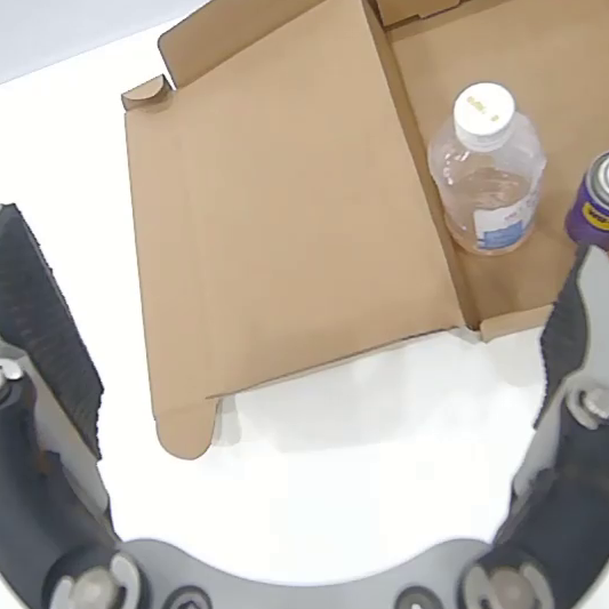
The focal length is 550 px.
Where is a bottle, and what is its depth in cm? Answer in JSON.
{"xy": [485, 159], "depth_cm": 29.6}
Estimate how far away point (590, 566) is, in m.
0.067
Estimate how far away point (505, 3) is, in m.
0.492
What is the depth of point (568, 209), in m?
0.428
